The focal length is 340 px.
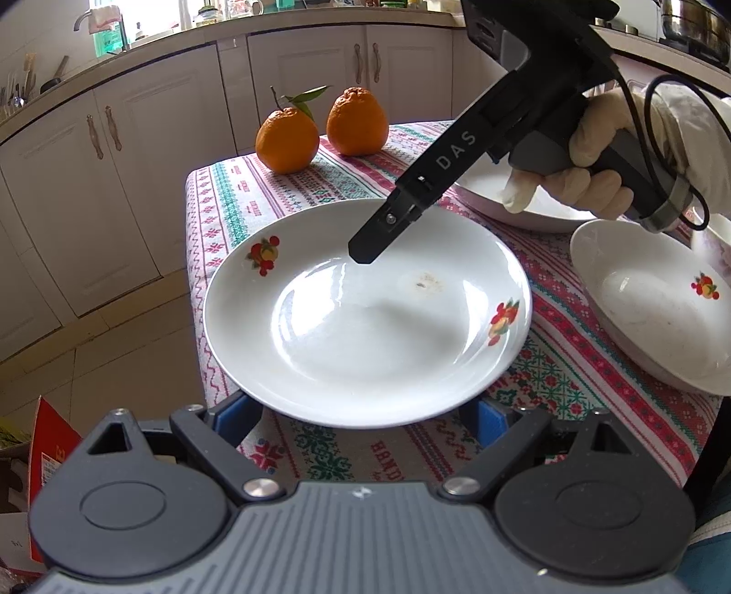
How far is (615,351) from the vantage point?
17.0 centimetres

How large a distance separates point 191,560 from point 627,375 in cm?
22.1

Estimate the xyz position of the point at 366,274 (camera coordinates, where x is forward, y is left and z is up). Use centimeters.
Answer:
(20.8, -0.2, 2.0)

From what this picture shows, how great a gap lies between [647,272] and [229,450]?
12.37 inches

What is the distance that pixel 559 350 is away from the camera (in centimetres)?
17.6

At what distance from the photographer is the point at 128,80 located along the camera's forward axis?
23.20 inches

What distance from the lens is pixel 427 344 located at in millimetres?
172

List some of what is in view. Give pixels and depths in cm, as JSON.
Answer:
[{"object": "tabletop", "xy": [292, 192], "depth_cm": 34.4}, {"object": "fruit-patterned plate", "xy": [365, 315], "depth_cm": 18.7}]

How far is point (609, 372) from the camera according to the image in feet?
0.527

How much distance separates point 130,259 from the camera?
913mm

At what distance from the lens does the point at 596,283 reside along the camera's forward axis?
0.658 feet

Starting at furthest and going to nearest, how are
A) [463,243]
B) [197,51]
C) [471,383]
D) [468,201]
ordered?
[197,51]
[468,201]
[463,243]
[471,383]

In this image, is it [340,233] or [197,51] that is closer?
[340,233]

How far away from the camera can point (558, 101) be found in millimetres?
124

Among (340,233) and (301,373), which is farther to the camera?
(340,233)

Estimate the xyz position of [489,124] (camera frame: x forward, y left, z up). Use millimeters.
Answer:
(119, -53, 76)

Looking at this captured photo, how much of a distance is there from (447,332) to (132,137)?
991 millimetres

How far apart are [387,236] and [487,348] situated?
0.073 m
